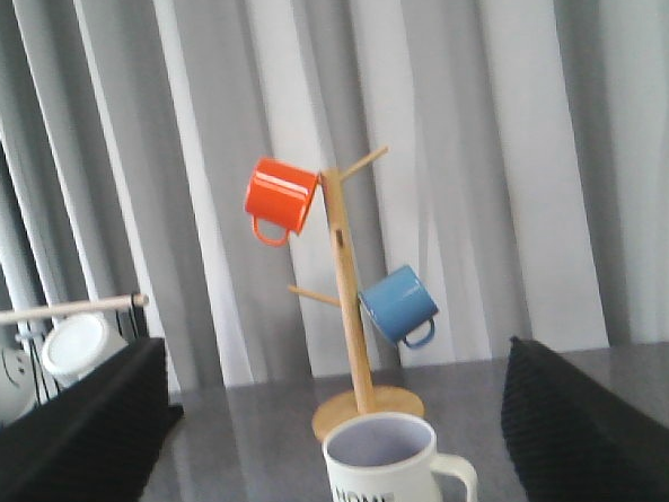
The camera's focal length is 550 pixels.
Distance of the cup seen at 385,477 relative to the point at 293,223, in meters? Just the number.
0.325
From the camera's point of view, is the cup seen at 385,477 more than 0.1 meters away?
Yes
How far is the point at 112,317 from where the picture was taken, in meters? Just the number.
0.724
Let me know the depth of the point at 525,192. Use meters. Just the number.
0.751
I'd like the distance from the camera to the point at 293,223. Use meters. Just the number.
0.628
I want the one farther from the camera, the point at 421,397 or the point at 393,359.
point at 393,359
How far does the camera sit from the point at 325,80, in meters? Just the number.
0.758
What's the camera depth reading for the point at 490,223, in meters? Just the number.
0.770
